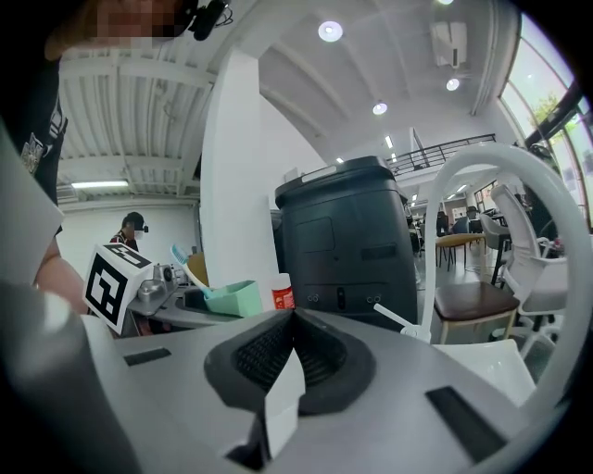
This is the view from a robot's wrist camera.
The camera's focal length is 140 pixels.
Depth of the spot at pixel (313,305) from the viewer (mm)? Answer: Approximately 542 mm.
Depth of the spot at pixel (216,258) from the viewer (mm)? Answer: Approximately 415 mm.
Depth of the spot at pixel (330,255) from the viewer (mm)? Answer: Approximately 502 mm.
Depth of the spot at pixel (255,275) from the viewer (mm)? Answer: Approximately 498 mm.
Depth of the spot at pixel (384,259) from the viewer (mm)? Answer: Approximately 420 mm.
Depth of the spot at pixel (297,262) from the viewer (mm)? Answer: Approximately 579 mm.
